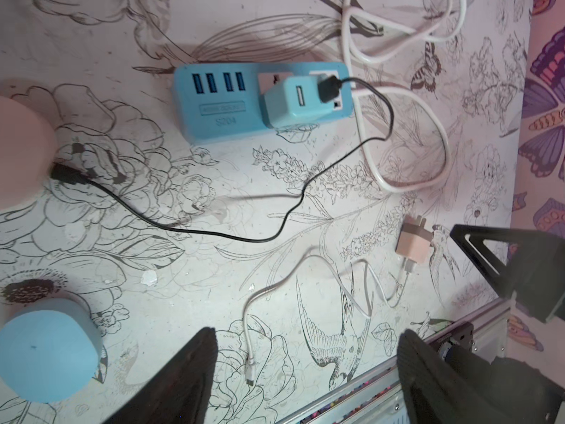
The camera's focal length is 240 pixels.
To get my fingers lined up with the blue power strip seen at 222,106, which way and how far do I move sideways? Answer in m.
left: 0.064

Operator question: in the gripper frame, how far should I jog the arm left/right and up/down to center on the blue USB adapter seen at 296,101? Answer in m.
left: 0.008; up: 0.075

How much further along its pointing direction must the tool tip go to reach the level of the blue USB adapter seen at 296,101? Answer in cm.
11.0

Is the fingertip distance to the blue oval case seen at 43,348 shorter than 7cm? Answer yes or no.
No

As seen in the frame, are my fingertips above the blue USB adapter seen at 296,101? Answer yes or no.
No

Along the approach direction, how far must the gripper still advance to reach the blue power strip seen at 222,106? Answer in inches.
5.1

